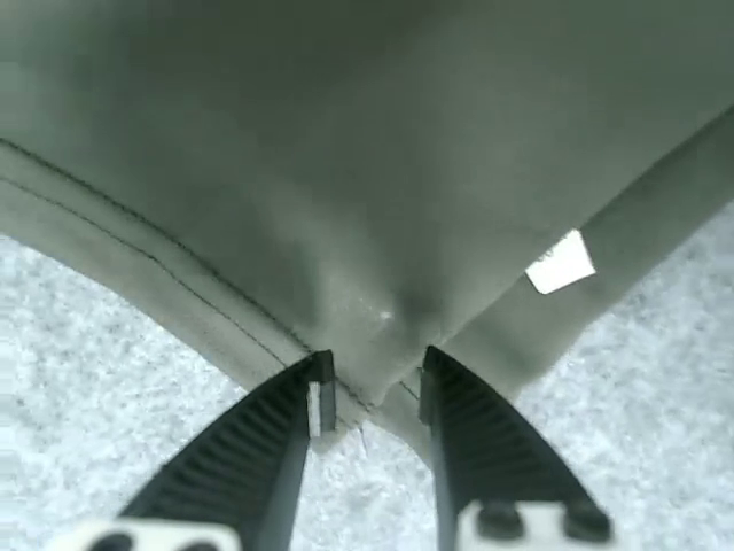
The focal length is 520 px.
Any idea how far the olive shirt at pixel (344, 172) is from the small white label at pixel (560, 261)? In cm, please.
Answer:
5.7 cm
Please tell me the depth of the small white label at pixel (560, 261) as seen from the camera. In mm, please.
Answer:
127 mm
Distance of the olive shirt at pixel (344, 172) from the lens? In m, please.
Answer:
0.125 m
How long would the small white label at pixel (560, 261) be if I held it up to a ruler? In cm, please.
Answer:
1.5 cm
